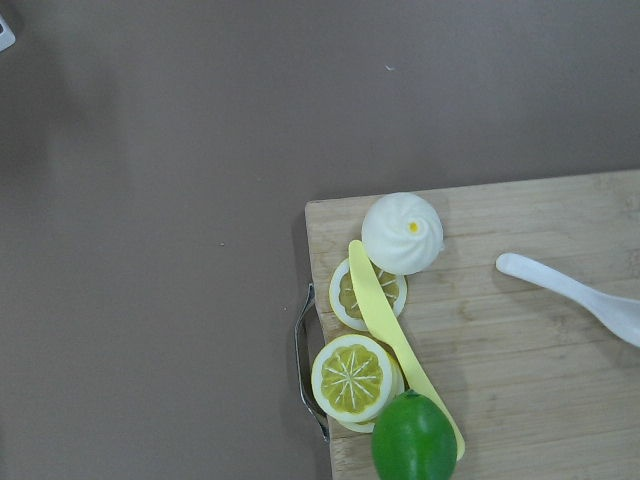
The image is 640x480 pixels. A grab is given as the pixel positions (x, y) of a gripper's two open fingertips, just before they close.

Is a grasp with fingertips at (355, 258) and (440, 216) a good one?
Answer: Yes

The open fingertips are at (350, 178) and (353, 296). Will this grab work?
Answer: No

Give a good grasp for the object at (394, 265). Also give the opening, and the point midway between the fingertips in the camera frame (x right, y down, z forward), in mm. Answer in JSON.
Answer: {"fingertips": [[370, 190], [426, 283]], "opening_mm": 81, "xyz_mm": [58, -5, 346]}

